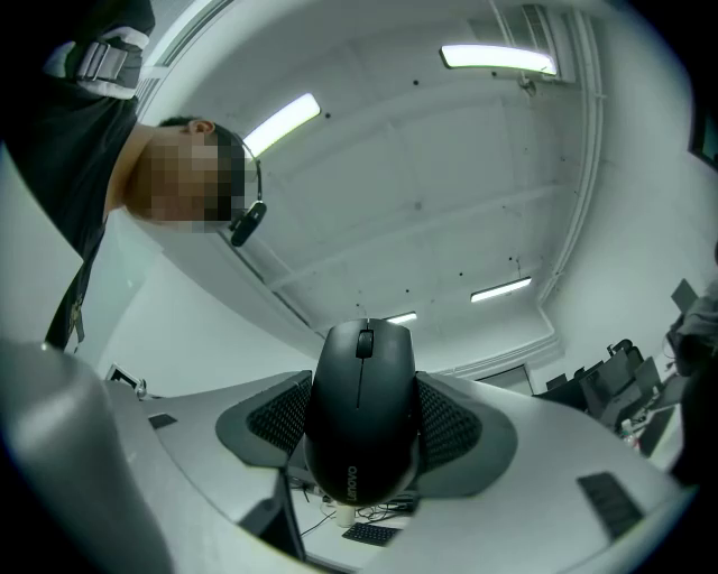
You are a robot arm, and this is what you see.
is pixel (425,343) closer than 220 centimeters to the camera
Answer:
No
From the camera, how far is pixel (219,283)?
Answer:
207 centimeters
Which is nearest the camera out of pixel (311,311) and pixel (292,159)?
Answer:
Pixel (292,159)
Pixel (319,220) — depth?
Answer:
231 centimeters
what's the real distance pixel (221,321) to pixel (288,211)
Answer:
180 centimeters
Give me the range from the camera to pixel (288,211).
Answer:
219 centimeters
